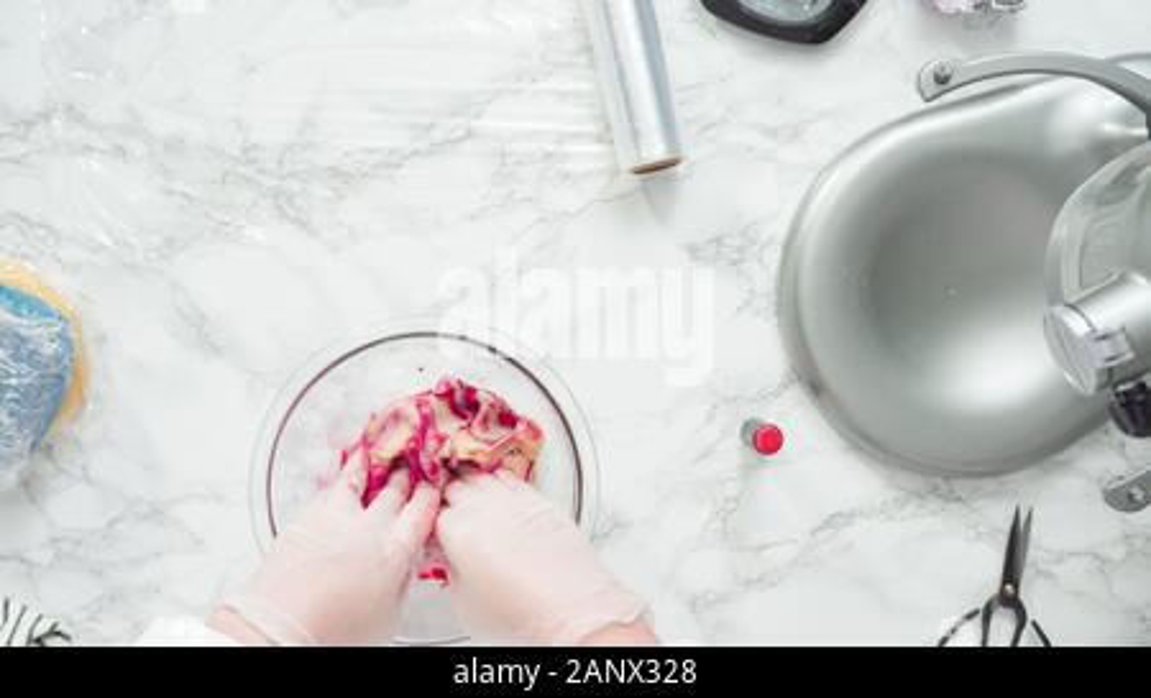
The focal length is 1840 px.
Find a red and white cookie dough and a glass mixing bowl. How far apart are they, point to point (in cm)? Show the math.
Red and white cookie dough: pixel (443, 441), depth ≈ 129.0 cm
Glass mixing bowl: pixel (387, 379), depth ≈ 133.3 cm
Difference across the image ≈ 6.1 cm
Depth difference = 133.3 − 129.0 = 4.3 cm
Total distance = √(difference across the image² + depth difference²) = √(6.1² + 4.3²) = 7.5 cm
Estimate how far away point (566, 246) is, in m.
1.360
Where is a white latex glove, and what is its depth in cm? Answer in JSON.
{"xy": [341, 566], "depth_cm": 119.3}
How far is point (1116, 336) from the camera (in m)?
1.130
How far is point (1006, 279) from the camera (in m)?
1.373
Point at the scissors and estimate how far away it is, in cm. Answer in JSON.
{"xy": [1006, 591], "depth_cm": 135.7}
